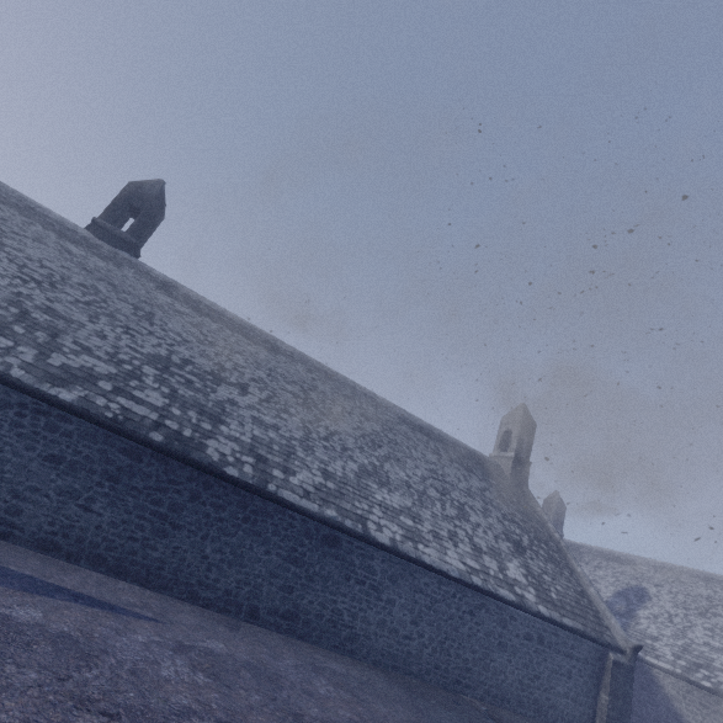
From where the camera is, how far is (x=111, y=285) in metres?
13.9

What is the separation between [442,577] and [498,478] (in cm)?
939

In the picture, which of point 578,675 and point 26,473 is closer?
point 26,473

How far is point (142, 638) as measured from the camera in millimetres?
6662

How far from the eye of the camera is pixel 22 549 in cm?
801

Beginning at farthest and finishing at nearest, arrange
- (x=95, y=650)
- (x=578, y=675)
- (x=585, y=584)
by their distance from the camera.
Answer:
1. (x=585, y=584)
2. (x=578, y=675)
3. (x=95, y=650)

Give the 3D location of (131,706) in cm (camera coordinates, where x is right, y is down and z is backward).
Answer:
(-285, 425, -490)

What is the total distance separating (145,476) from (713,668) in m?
27.2

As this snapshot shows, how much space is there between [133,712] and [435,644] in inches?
372

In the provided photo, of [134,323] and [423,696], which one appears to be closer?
[423,696]

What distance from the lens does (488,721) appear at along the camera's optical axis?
34.7 feet

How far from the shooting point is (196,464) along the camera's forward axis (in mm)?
9714

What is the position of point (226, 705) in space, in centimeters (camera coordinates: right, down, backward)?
(-199, 504, -586)

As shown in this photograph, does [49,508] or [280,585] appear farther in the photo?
[280,585]

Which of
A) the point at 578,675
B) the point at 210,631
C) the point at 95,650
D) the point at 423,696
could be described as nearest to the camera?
the point at 95,650

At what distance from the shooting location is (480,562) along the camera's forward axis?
1376 centimetres

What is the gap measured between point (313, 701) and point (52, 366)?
9.15 meters

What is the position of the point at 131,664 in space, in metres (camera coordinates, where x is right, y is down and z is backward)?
(-3.36, 4.42, -5.78)

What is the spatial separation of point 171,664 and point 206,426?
5.62 meters

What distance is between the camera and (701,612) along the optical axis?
23.3 m

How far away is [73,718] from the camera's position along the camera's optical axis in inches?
169

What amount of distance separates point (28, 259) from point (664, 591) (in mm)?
37052

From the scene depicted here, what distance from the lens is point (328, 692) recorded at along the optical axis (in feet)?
25.8
